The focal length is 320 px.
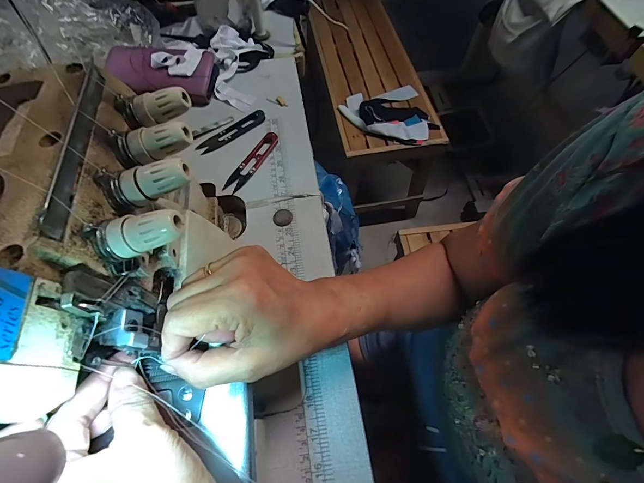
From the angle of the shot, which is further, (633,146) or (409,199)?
(409,199)

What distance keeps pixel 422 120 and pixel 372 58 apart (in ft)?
1.183

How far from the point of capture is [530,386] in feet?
0.680

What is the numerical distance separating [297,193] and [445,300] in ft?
0.677

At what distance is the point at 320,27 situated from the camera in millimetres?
1059

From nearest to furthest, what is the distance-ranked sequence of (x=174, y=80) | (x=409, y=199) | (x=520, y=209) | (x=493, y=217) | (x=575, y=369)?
1. (x=575, y=369)
2. (x=520, y=209)
3. (x=493, y=217)
4. (x=174, y=80)
5. (x=409, y=199)

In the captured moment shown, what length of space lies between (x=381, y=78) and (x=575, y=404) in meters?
1.037

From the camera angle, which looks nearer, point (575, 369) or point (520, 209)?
point (575, 369)

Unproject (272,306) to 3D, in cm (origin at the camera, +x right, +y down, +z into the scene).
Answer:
(-2.8, 3.7, 18.5)

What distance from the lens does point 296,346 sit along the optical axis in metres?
0.197

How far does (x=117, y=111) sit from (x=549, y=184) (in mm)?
288

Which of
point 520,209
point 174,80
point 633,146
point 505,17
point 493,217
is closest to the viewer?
point 633,146

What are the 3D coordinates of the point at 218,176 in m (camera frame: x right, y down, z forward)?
(-0.130, -0.082, 0.405)

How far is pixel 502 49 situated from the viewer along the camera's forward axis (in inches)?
30.44

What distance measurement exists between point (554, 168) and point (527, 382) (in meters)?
0.140

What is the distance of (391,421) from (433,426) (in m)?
0.509

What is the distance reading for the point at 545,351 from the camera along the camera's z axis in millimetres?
197

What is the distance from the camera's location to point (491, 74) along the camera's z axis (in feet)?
4.378

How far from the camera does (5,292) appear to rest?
0.126 meters

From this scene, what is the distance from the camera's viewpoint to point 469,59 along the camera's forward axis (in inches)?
46.12

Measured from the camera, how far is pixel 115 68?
465mm

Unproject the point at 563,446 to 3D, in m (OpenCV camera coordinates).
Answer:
(0.144, 0.123, 0.192)

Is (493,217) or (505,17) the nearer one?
(493,217)
